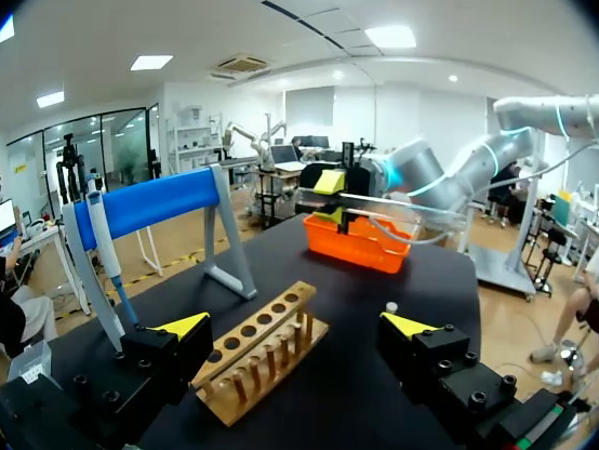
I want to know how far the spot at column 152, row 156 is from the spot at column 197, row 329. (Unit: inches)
241.7 in

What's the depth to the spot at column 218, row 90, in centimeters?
Depth: 443.2 cm.

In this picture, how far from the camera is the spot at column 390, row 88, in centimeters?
That's 413.5 cm.

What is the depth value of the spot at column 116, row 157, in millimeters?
The depth is 3962 mm.

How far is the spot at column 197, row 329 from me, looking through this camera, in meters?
Roughly 0.085 m from the viewpoint.

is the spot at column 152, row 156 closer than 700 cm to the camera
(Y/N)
Y

